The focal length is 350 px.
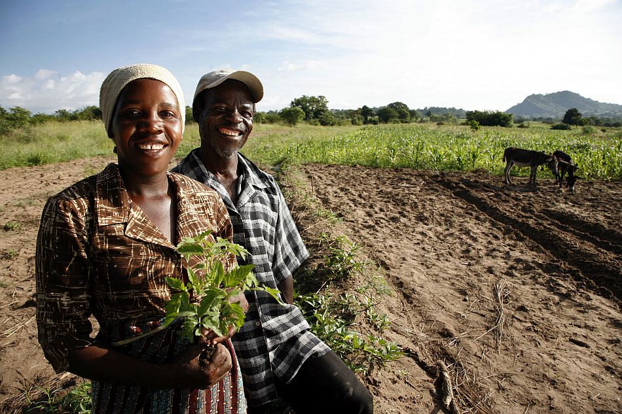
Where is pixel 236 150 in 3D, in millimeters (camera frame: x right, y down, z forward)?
(-436, -330, 2068)

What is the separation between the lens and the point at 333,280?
3650 millimetres

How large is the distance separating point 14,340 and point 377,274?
3709 mm

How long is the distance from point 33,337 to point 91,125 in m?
23.0

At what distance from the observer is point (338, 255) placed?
3832mm

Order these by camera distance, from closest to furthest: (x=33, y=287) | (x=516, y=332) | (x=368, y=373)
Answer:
(x=368, y=373) → (x=516, y=332) → (x=33, y=287)

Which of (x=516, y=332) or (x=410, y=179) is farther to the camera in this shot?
(x=410, y=179)

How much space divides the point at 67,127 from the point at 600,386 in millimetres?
25356

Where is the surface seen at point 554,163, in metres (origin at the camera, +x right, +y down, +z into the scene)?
(5.81, -1.04, 8.40)

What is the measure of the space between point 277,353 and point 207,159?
1.16 m

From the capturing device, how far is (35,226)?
5.96 m

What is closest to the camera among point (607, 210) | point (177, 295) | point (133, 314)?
point (177, 295)

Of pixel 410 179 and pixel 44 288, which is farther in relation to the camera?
pixel 410 179

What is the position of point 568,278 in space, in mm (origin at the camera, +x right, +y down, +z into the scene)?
(3350, 936, 4586)

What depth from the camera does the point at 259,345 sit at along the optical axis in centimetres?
174

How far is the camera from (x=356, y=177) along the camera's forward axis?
9938mm

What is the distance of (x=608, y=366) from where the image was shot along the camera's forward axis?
10.2 feet

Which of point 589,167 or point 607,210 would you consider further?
point 589,167

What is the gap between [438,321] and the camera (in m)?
3.58

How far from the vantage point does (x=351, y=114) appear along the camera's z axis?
223ft

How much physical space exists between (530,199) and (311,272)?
6.36m

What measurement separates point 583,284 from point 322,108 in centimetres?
6098

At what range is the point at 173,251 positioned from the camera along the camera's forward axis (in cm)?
120
